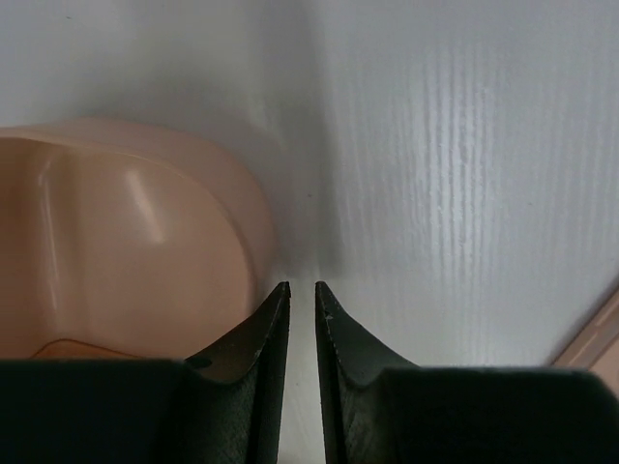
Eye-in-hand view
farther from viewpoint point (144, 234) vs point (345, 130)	point (144, 234)
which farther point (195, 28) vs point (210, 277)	point (210, 277)
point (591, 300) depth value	152mm
